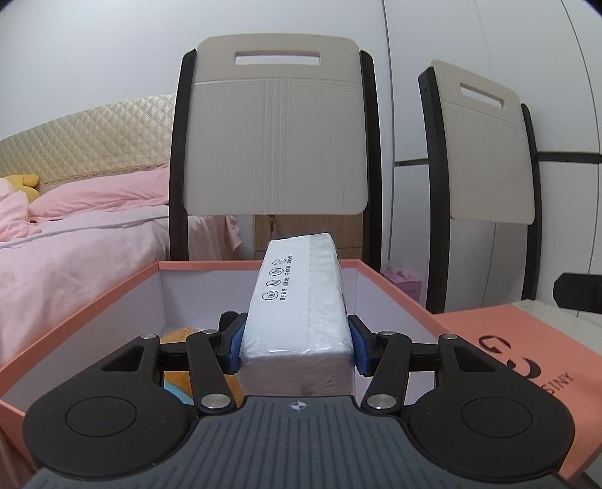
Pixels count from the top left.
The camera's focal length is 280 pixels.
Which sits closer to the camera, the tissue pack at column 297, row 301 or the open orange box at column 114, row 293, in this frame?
The tissue pack
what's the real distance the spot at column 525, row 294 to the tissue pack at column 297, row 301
0.681 meters
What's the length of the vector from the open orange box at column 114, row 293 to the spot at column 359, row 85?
0.475 meters
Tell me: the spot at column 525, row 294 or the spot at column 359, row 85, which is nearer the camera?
The spot at column 359, row 85
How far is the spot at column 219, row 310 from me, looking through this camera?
0.404 meters
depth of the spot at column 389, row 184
1.347 meters
